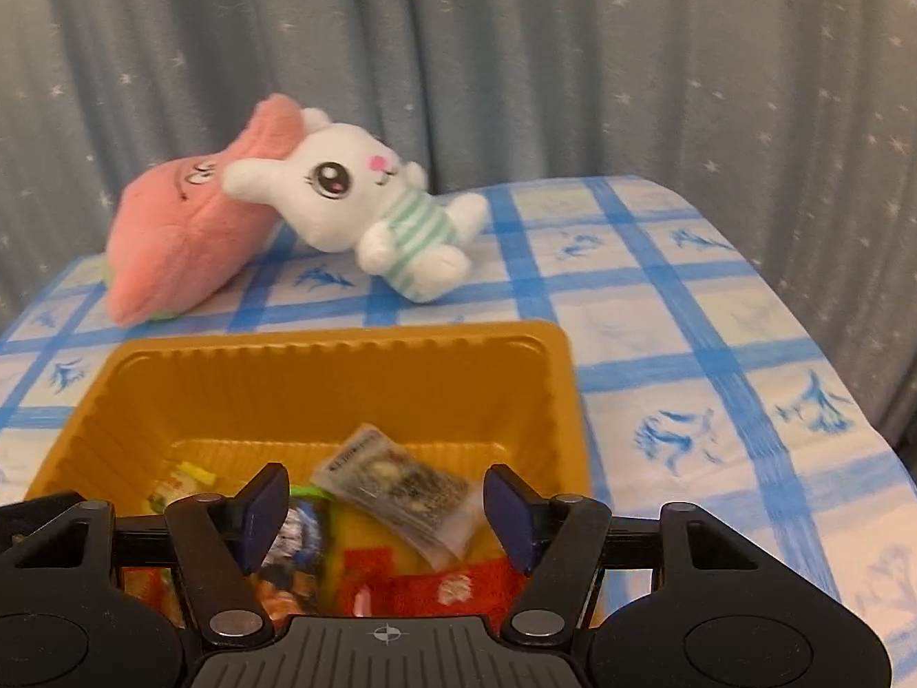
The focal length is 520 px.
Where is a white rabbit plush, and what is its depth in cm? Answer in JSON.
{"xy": [343, 190], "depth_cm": 33.8}
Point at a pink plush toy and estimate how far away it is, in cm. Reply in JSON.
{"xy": [179, 236], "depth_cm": 37.9}
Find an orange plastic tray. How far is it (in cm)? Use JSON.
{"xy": [469, 398], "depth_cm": 26.4}
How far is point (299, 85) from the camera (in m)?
0.492
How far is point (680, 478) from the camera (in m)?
0.235
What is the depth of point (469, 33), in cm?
47.8
